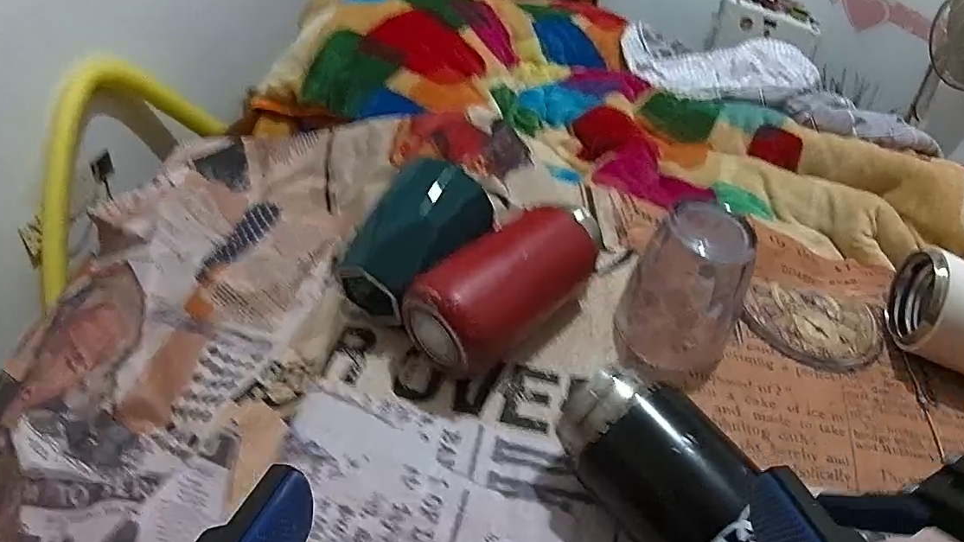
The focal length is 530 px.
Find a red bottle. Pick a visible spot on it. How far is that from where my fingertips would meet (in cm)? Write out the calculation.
Where the fingertips would meet: pixel (528, 460), depth: about 13.1 cm
Red bottle: pixel (497, 289), depth: about 26.9 cm
Ahead = object depth - fingertip depth = 26.9 - 13.1 = 13.8 cm
Right of the fingertips: about -1.6 cm
Down from the fingertips: about -5.1 cm
Total distance = sqrt(ahead^2 + right^2 + down^2) = sqrt(13.8^2 + (-1.6)^2 + (-5.1)^2) = 14.8 cm
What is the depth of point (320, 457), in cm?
24.6
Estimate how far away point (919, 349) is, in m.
0.31
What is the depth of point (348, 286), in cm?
29.1
